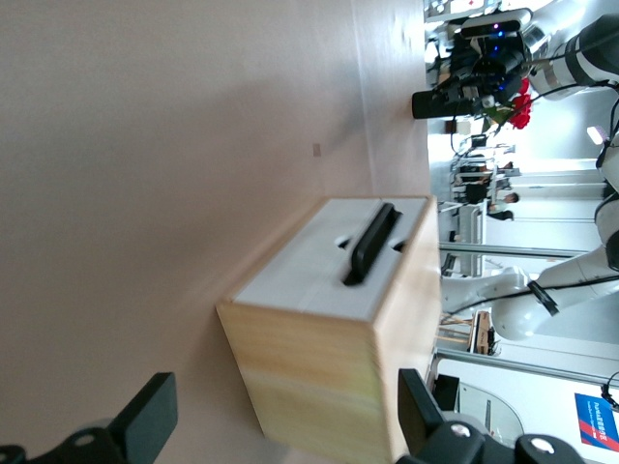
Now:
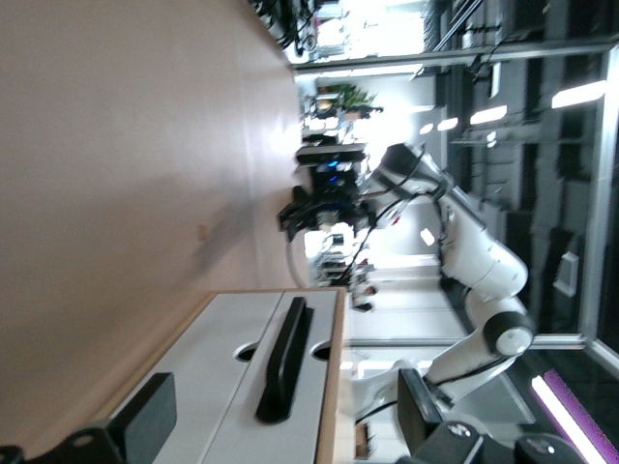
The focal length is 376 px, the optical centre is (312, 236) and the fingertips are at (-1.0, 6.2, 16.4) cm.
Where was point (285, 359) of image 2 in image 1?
[366, 247]
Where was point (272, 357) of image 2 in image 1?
[357, 245]
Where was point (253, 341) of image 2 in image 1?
[350, 235]
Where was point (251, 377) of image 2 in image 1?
[344, 258]
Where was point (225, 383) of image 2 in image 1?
[327, 261]
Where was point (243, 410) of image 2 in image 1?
[336, 277]
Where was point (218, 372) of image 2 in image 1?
[323, 254]
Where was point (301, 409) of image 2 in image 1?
[373, 280]
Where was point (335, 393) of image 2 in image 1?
[401, 272]
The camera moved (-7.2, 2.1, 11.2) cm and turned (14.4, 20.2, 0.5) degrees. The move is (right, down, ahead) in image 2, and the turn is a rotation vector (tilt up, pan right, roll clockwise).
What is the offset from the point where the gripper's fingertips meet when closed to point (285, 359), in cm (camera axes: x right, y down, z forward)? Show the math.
Same point in image 1: (366, 247)
Lens distortion: small
Without the rotation = (366, 247) rotated by (-14.4, -20.2, -0.5) degrees = (231, 346)
Parallax in x = 231 - 285 = -54 px
Pixels from centre = 231 - 312 = -81 px
Depth = (focal length * move right - pixels from centre * move ahead) / parallax = (376 * (-7.2) - (-81) * 11.2) / (-54) = (-2707.2 - (-907.2)) / (-54) = -1800 / (-54) = 33.3 cm
Right of the camera = (x - centre x) * depth / focal length = (285 - 312) * 33.3 / 376 = -2.4 cm
Down from the camera = (y - centre y) * depth / focal length = (359 - 236) * 33.3 / 376 = 10.9 cm
From the fingertips = (right, down, depth) - fingertips = (-2.4, 10.9, 33.3) - (-1.0, 6.2, 16.4) = (-1.4, 4.7, 16.9) cm
Would the fingertips close on that exact spot? no
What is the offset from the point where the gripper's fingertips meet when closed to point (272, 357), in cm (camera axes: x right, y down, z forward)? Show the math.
Same point in image 1: (357, 245)
Lens distortion: small
Without the rotation = (357, 245) rotated by (-14.4, -20.2, -0.5) degrees = (221, 345)
Parallax in x = 221 - 272 = -51 px
Pixels from centre = 221 - 312 = -91 px
Depth = (focal length * move right - pixels from centre * move ahead) / parallax = (376 * (-7.2) - (-91) * 11.2) / (-51) = (-2707.2 - (-1019.2)) / (-51) = -1688 / (-51) = 33.1 cm
Right of the camera = (x - centre x) * depth / focal length = (272 - 312) * 33.1 / 376 = -3.5 cm
Down from the camera = (y - centre y) * depth / focal length = (357 - 236) * 33.1 / 376 = 10.7 cm
From the fingertips = (right, down, depth) - fingertips = (-3.5, 10.7, 33.1) - (-1.0, 6.2, 16.4) = (-2.5, 4.5, 16.7) cm
Would the fingertips close on that exact spot? no
